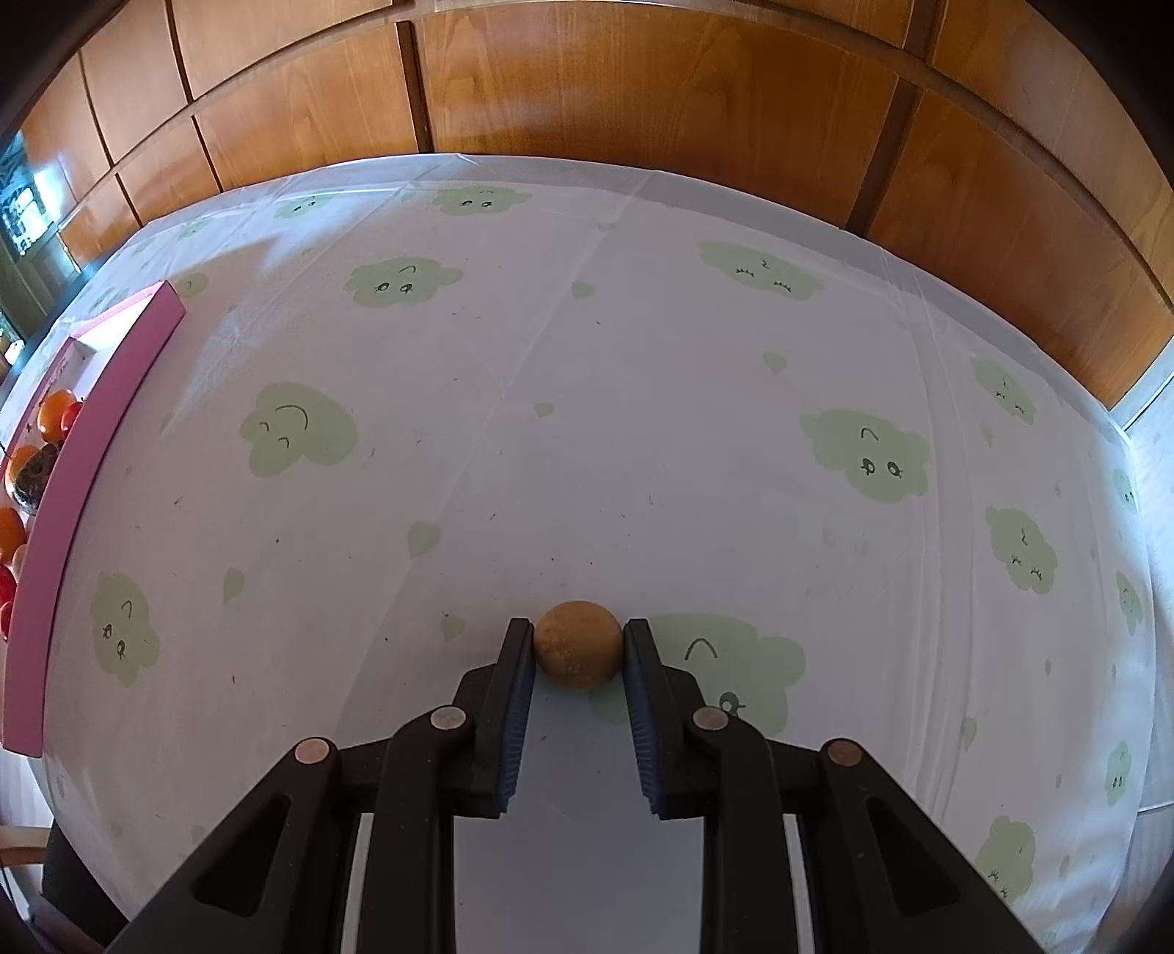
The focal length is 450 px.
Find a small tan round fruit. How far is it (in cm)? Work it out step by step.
Position in the image: (578, 644)
Endpoints: (578, 601), (578, 690)
Size in the image = 690 - 601 = 89 px
Actual size ≈ 2.3 cm
Depth = focal length * actual size / size in the image = 450 * 2.3 / 89 = 11.6 cm
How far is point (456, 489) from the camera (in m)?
0.14
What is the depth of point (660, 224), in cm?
21.8
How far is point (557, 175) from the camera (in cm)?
24.9
